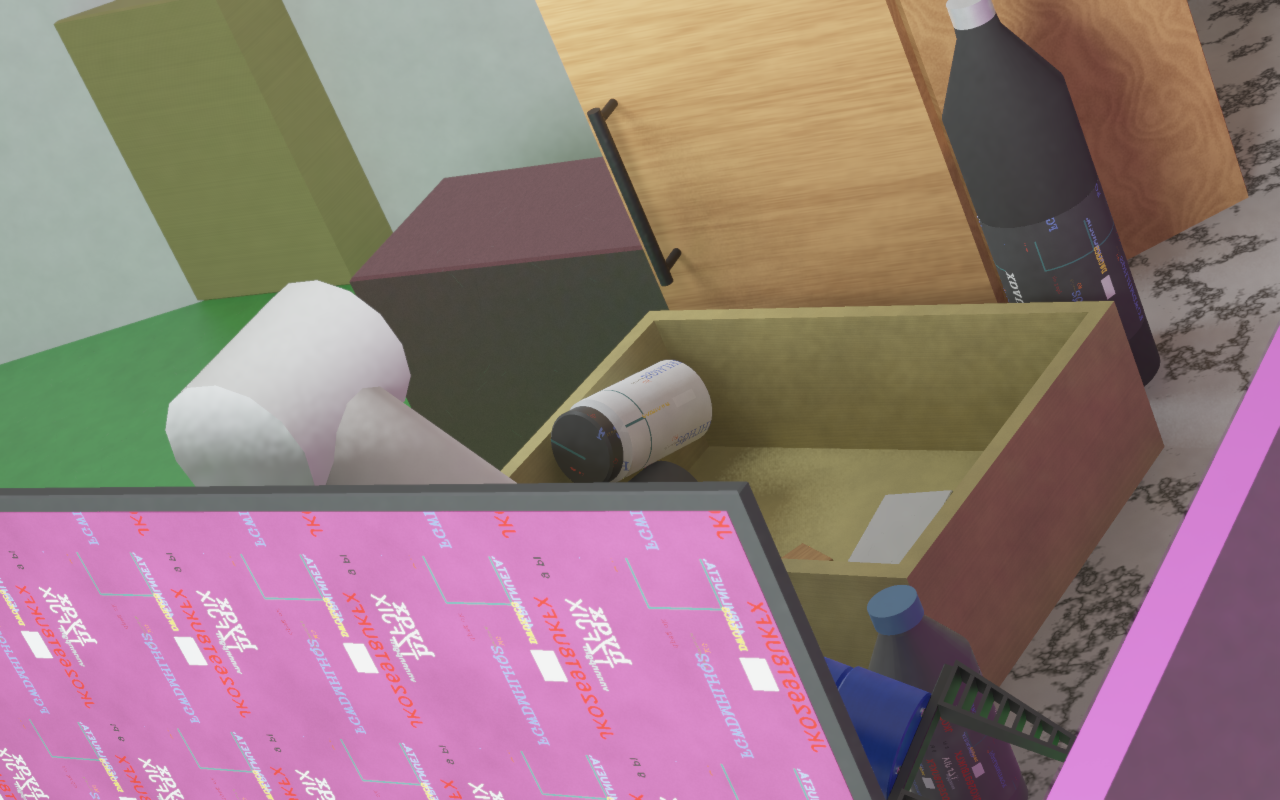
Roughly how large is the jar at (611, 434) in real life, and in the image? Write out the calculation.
True span ≈ 12.4 cm
Edges: (557, 461), (705, 388)
Span in pixels = √((705 - 557)² + (461 - 388)²) = 165 px
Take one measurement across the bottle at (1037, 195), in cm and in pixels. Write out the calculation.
True span ≈ 8.6 cm
Edges: (978, 216), (1097, 175)
Span in pixels = √((1097 - 978)² + (216 - 175)²) = 126 px
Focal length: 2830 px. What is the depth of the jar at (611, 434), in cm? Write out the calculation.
Distance = focal length × true span / span in pixels = 2830 × 12.4 / 165 = 212.7 cm
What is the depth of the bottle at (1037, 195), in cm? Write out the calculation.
Distance = focal length × true span / span in pixels = 2830 × 8.6 / 126 = 193.2 cm
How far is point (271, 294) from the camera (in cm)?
515.4
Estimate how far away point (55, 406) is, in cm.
509.2
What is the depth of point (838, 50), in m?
2.085
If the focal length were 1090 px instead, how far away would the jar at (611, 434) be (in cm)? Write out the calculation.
Distance = focal length × true span / span in pixels = 1090 × 12.4 / 165 = 81.9 cm
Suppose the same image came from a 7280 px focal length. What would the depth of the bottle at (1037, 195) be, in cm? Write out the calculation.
Distance = focal length × true span / span in pixels = 7280 × 8.6 / 126 = 496.9 cm
